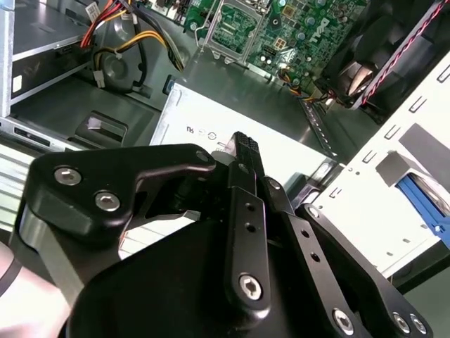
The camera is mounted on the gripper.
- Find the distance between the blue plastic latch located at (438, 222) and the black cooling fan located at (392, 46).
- around 0.213 m
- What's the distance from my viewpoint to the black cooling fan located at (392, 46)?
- around 0.192 m
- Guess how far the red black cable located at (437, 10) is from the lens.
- around 0.156 m
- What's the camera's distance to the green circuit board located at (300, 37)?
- around 0.292 m
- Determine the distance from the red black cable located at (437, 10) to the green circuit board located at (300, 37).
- around 0.150 m
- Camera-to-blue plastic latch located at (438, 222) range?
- around 0.298 m
